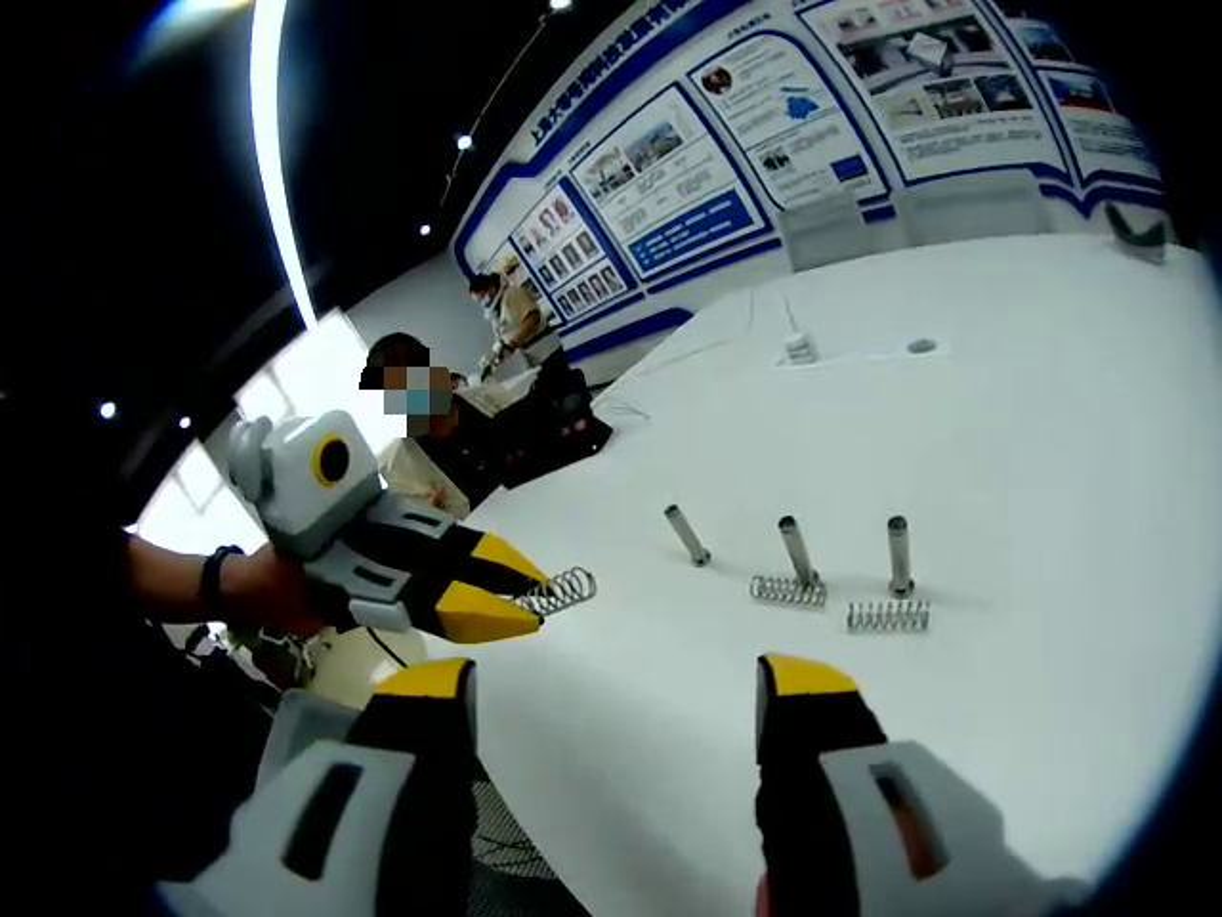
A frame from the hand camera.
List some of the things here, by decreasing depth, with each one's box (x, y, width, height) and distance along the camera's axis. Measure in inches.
- black bag: [495, 367, 118, 120]; 26.6 in
- metal pin: [664, 504, 46, 63]; 12.3 in
- metal pin: [779, 516, 40, 70]; 8.5 in
- metal pin: [888, 516, 27, 82]; 7.3 in

